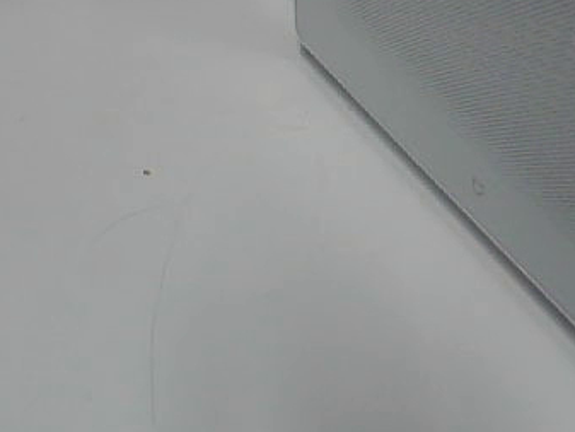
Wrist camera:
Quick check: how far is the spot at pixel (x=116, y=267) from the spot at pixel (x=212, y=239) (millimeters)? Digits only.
53
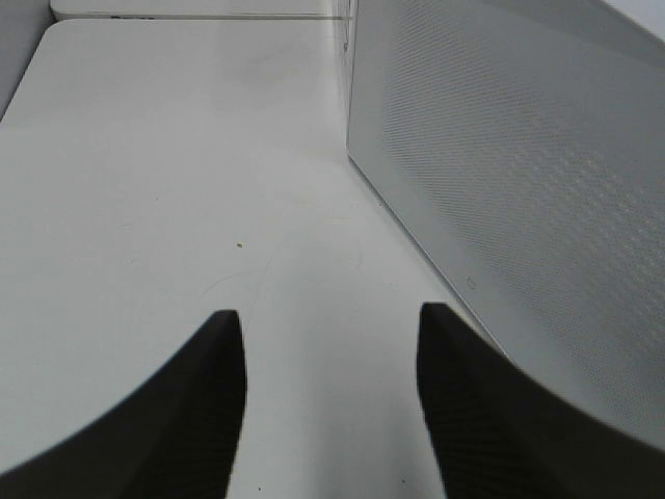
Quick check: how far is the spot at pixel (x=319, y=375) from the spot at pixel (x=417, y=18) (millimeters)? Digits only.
250
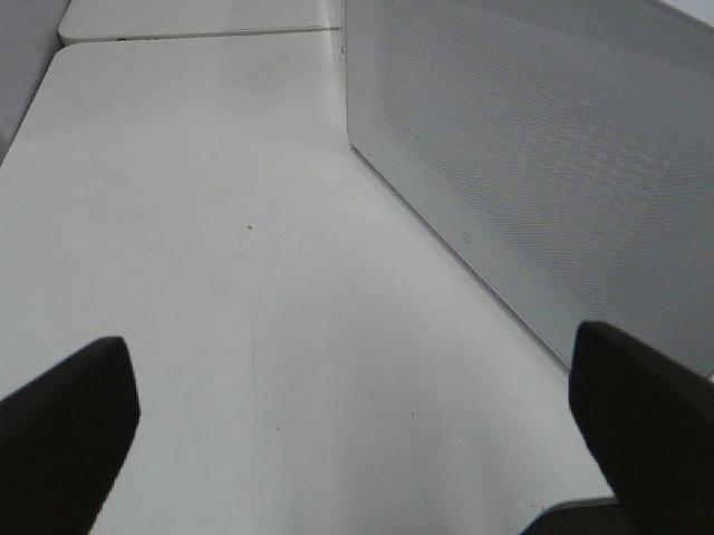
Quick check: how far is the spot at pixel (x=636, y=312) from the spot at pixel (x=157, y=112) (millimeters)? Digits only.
509
